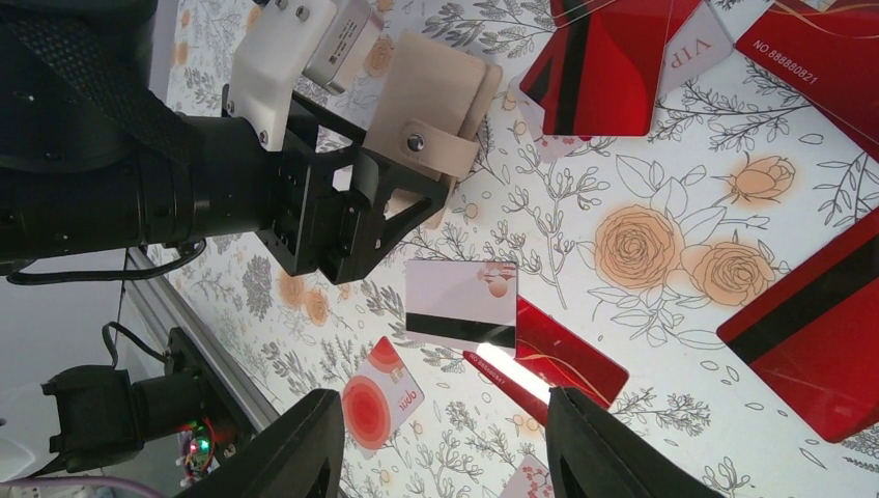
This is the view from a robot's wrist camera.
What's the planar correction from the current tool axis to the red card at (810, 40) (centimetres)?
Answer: right 13.3 centimetres; up 7.2 centimetres
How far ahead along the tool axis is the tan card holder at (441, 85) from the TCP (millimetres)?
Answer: approximately 209 millimetres
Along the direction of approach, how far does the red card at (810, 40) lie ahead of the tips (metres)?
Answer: approximately 0.116 metres
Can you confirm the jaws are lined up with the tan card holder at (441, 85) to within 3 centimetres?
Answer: no
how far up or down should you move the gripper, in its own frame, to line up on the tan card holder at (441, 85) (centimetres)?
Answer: up 4.8 centimetres
